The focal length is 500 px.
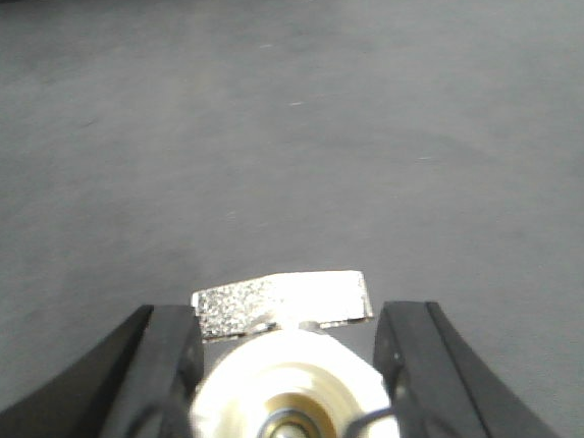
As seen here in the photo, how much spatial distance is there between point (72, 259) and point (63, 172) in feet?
0.40

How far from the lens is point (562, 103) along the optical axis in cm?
64.1

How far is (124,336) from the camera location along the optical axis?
103mm

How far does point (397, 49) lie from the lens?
2.275ft

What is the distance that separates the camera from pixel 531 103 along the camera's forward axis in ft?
2.10

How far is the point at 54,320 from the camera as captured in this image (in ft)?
1.61

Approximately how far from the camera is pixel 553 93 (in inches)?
25.65

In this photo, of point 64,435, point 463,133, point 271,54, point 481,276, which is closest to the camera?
point 64,435

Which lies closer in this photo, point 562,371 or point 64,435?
point 64,435

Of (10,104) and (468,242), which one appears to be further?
(10,104)

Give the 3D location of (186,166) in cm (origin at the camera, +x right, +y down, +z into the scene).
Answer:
(-12.5, -6.2, 58.8)

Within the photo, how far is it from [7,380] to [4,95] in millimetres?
394

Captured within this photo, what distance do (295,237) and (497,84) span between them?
352 millimetres

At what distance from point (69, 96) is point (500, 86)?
0.57 metres

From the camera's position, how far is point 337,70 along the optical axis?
0.67 metres

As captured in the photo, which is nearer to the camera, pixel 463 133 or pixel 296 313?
pixel 296 313

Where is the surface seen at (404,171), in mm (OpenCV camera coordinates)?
(130, -55, 582)

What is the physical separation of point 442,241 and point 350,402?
440 millimetres

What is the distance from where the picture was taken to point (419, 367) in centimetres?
9.2

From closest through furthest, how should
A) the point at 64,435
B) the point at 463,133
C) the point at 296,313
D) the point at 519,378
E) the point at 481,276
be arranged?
the point at 64,435 < the point at 296,313 < the point at 519,378 < the point at 481,276 < the point at 463,133

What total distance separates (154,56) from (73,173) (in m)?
0.21

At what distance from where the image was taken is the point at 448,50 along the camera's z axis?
27.28 inches

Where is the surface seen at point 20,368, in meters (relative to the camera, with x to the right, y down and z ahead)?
(-0.250, 0.137, 0.469)
